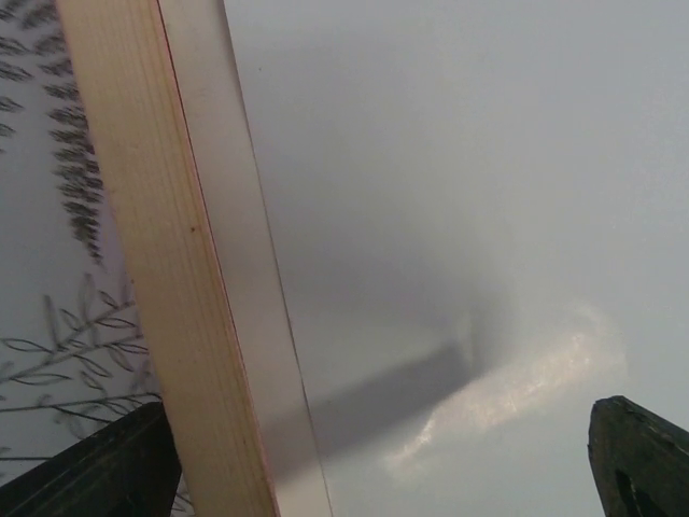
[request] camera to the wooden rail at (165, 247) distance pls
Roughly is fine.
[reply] 72 mm
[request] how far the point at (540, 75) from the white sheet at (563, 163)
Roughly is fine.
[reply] 24 mm
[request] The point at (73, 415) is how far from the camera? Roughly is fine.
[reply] 96 mm
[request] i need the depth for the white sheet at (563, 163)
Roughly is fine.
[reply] 123 mm
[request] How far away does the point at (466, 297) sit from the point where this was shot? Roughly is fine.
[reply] 119 mm
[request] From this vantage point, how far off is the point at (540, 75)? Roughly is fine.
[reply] 119 mm
